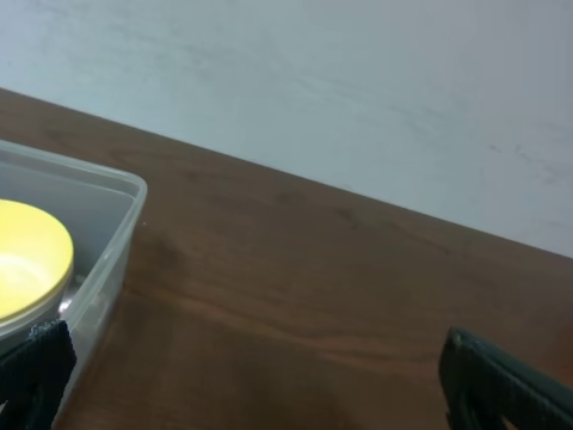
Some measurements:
**Question:** Point (x=211, y=243) — depth? [cm] A rough figure will do.
**Answer:** 41

**Question:** how far away is point (x=457, y=370) from the camera in this shot
[cm] A rough figure will do.
**Answer:** 9

**Question:** Seen from the camera, which is farther off, point (x=406, y=266) or point (x=509, y=159)?
**Answer:** point (x=509, y=159)

**Question:** What distance is point (x=166, y=290) from the camera at? [cm] A rough figure will do.
**Answer:** 33

**Question:** Point (x=97, y=276) is it farther from camera than point (x=485, y=298)?
**Answer:** No.

**Question:** How far apart are point (x=485, y=298) and point (x=97, y=276) in real space, point to point? [cm] A rough figure will do.
**Answer:** 45

